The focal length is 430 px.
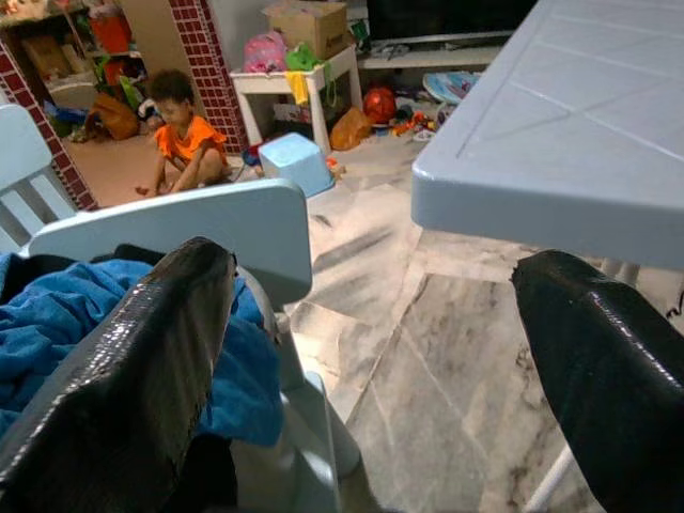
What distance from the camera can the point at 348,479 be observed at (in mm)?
849

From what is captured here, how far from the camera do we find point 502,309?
1105 millimetres

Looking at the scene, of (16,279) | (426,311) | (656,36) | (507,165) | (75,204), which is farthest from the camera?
(75,204)

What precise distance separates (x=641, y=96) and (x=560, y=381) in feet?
1.171

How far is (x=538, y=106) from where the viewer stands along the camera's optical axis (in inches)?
13.77

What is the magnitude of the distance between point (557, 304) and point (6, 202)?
1.435m

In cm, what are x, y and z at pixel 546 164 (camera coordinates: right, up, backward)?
(12.9, 5.6, -27.3)

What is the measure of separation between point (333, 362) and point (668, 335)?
41.07 inches

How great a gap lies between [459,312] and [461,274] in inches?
5.71

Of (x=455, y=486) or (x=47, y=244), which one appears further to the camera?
(x=455, y=486)

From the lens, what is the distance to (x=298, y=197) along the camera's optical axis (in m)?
0.532

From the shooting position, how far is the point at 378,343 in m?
1.091

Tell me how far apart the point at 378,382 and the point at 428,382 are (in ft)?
0.368

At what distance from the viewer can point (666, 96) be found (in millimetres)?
336

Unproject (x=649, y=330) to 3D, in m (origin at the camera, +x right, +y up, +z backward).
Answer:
(0.046, -0.012, -0.065)

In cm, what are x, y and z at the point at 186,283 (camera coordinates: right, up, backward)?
(-2.7, -0.5, -7.5)

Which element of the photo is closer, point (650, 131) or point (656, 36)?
point (650, 131)

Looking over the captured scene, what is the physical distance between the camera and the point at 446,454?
0.858 m

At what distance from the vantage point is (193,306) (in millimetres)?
76

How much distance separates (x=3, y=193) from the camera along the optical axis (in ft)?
3.776

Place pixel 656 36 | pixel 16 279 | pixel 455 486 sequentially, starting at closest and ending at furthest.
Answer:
pixel 16 279, pixel 656 36, pixel 455 486

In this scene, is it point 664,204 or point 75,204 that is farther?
point 75,204

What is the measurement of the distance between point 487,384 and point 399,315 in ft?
0.943
